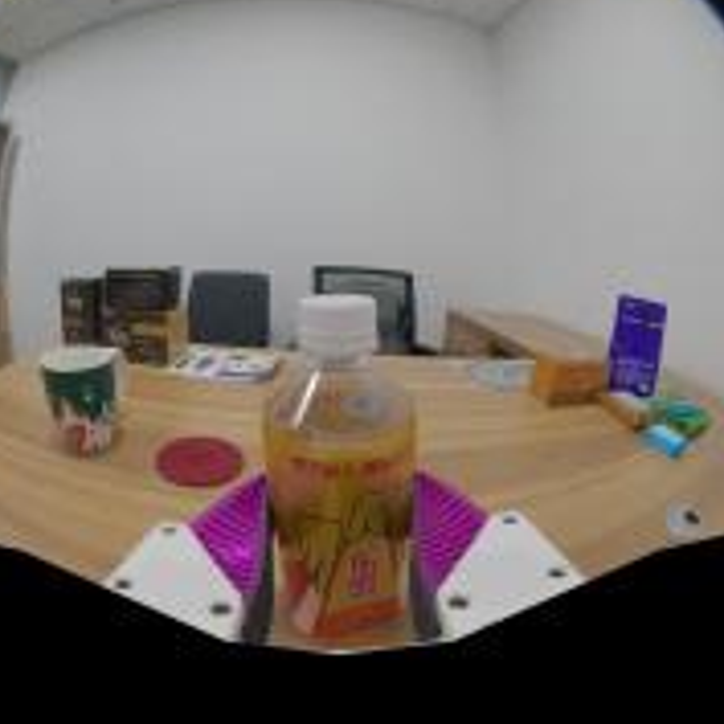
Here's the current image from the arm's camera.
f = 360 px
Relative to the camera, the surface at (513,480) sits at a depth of 0.33 m.
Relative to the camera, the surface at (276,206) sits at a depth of 1.57 m.
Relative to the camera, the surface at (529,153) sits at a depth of 1.46 m.
